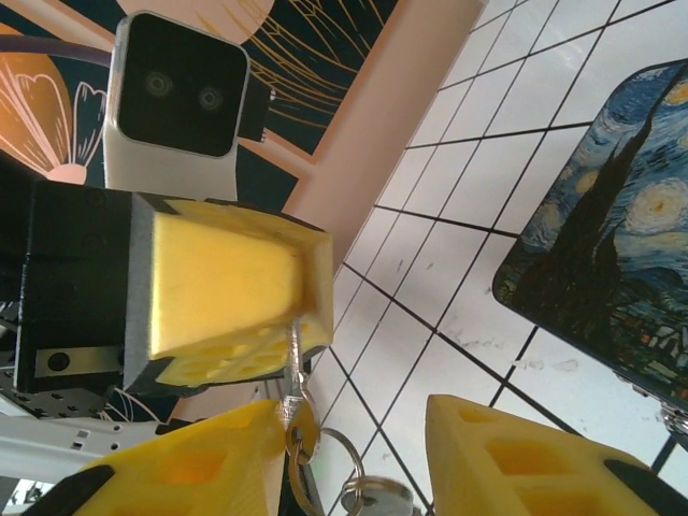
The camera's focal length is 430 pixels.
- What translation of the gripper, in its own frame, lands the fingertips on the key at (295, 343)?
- 13 mm left; 15 mm up; 8 mm forward.
